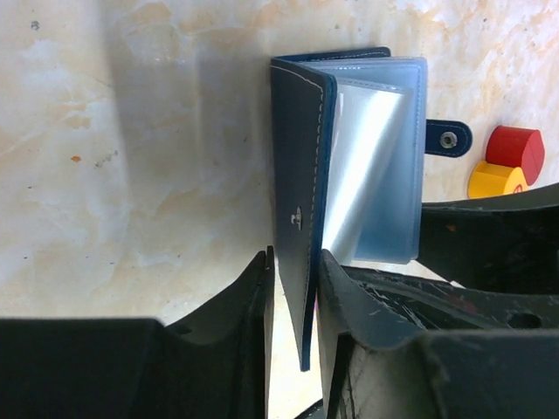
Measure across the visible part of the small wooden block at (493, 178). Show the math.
Real span ≈ 4.8 cm
Edges: (469, 181), (524, 175)
Span in pixels = √((524 - 469)² + (181 - 175)²) = 55 px
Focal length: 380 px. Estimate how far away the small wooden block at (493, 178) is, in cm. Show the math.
Distance from the camera = focal length · real span / span in pixels = 380 · 4.8 / 55 = 33.2 cm
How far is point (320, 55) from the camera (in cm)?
18.4
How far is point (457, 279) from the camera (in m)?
0.201
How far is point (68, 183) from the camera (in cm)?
12.9
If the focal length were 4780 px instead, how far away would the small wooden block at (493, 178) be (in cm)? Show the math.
Distance from the camera = focal length · real span / span in pixels = 4780 · 4.8 / 55 = 417.2 cm
